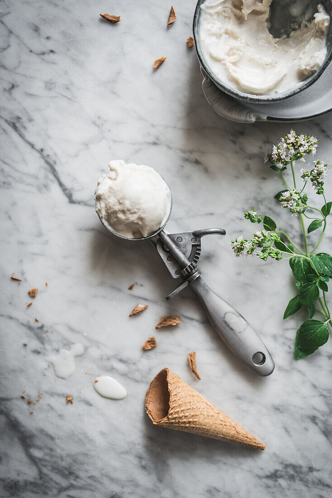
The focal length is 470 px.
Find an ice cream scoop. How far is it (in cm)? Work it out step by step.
Location: (177, 256)
Edge pixels: (110, 164), (271, 373)
Size in the image = sqrt((271 - 110)**2 + (373 - 164)**2) = 264 px
Real size ~ 21.8 cm
Distance = focal length * real size / size in the image = 470 * 21.8 / 264 = 38.8 cm
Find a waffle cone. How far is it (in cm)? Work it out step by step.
Location: (191, 412)
Edge pixels: (148, 389), (263, 448)
Size in the image = sqrt((263 - 148)**2 + (448 - 389)**2) = 129 px
Real size ~ 10.7 cm
Distance = focal length * real size / size in the image = 470 * 10.7 / 129 = 39.0 cm
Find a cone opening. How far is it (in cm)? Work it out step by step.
Location: (158, 397)
Edge pixels: (155, 422), (161, 370)
Size in the image = sqrt((161 - 155)**2 + (422 - 370)**2) = 52 px
Real size ~ 4.5 cm
Distance = focal length * real size / size in the image = 470 * 4.5 / 52 = 40.7 cm
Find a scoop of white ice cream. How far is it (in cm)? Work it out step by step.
Location: (132, 199)
Edge pixels: (103, 174), (162, 225)
Size in the image = sqrt((162 - 103)**2 + (225 - 174)**2) = 78 px
Real size ~ 6.1 cm
Distance = focal length * real size / size in the image = 470 * 6.1 / 78 = 36.8 cm
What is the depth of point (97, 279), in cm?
41.8
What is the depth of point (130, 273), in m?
0.416
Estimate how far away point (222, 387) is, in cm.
41.3
